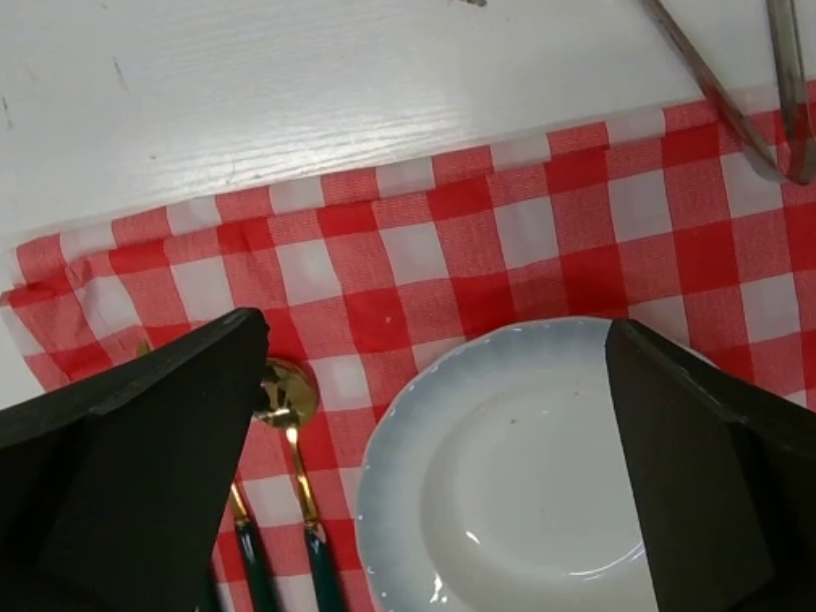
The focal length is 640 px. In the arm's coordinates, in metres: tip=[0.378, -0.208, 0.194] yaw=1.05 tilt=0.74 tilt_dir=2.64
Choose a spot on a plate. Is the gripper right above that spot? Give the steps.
Plate: at (499, 517)
Spot straight below the gripper: (453, 242)
Offset right in the image ≈ 0.025 m
Offset up in the image ≈ -0.150 m
Image right, in the arm's axes = (cos(yaw), sin(yaw)) = (cos(1.05), sin(1.05)) = (0.498, 0.867)
Image up, in the arm's axes = (-sin(yaw), cos(yaw)) = (-0.867, 0.498)
Move = offset right × image right + offset up × image up = 0.025 × (0.498, 0.867) + (-0.150) × (-0.867, 0.498) = (0.142, -0.053) m
Target = tip + move = (0.378, -0.208) + (0.142, -0.053) = (0.520, -0.261) m
Distance to move = √(0.142² + (-0.053)²) = 0.152 m
Lined up (within 0.02 m)? 0.152 ≥ 0.02, so no
